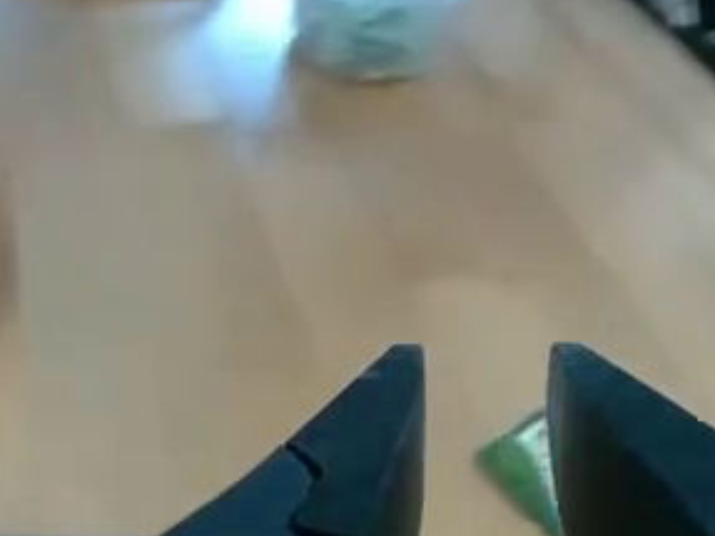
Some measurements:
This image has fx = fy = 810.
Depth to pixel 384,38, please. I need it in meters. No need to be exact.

~0.41 meters

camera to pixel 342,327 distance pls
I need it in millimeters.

~296 millimeters

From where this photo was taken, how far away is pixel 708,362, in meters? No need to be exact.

~0.32 meters

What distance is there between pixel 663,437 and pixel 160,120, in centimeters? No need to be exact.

~32 centimeters

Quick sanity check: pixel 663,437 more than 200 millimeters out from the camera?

no

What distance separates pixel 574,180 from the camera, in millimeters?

~394 millimeters

